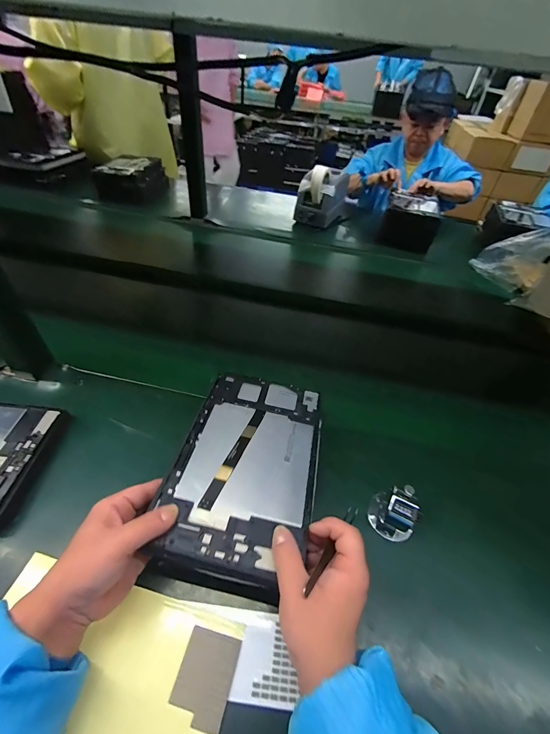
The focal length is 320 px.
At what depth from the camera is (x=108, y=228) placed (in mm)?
1166

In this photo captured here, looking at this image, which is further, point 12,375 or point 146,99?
point 146,99

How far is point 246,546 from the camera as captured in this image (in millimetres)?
292

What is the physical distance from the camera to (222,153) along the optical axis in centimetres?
218.5

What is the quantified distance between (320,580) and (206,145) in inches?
100.60

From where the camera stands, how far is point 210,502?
321 millimetres

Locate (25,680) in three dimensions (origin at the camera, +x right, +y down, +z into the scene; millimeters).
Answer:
(-167, 210, 214)

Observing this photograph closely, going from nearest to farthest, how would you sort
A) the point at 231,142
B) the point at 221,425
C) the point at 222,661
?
the point at 222,661 < the point at 221,425 < the point at 231,142

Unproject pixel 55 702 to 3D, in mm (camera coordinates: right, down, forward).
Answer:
(-159, 243, 231)

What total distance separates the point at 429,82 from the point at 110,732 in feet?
4.890

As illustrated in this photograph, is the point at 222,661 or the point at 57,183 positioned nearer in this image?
the point at 222,661

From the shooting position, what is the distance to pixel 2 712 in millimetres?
205

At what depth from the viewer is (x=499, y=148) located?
2112 millimetres

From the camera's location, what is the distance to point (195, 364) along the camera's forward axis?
32.76 inches

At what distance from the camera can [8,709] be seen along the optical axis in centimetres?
20.8

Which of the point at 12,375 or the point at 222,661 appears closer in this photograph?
the point at 222,661

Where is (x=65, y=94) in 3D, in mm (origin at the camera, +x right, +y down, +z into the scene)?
(-676, -876, 1026)

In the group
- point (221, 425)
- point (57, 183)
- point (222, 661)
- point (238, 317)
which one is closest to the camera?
point (222, 661)

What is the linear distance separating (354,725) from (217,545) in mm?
150

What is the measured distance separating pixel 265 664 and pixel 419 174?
4.620 ft

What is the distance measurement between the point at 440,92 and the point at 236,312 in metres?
0.925

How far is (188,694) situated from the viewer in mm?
274

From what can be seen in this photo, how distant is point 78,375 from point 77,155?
1.078m
